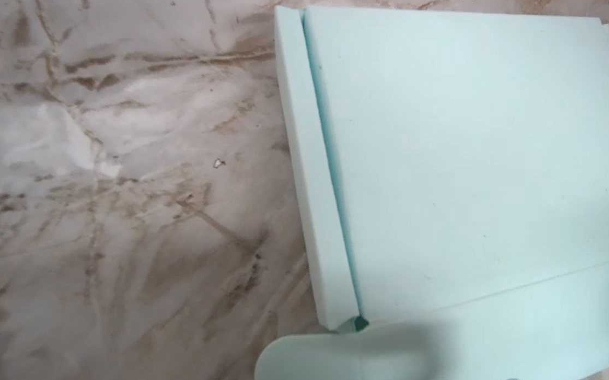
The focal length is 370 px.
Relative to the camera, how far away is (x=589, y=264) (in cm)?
12.2

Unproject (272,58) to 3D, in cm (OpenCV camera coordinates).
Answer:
(-1.3, -5.4, 16.9)

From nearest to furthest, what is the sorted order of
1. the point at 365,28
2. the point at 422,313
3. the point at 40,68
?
the point at 422,313
the point at 365,28
the point at 40,68

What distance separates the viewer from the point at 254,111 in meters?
0.161

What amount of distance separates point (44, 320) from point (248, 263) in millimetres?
63

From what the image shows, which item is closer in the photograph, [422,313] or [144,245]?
[422,313]

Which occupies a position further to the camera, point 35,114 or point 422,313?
point 35,114

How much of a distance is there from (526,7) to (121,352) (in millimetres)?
259

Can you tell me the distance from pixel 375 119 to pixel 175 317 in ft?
0.307

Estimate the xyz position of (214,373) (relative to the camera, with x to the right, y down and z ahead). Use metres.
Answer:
(-0.030, 0.060, 0.133)

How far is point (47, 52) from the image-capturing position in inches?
6.05

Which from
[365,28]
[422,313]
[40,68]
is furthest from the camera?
[40,68]

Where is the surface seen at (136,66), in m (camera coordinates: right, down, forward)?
(-0.064, -0.045, 0.158)

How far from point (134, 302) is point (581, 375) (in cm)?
15.9

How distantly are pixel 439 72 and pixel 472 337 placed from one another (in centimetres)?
8.8

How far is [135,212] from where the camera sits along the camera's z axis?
0.469ft

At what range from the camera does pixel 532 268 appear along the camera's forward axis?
11.8 centimetres

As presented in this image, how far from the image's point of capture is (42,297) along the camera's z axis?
5.20 inches

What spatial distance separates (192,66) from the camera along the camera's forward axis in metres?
0.162

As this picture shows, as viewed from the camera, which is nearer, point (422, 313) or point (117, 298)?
point (422, 313)

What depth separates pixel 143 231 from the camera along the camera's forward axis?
0.142 metres

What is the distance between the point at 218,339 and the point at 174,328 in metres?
0.015

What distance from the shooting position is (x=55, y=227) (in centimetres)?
13.8
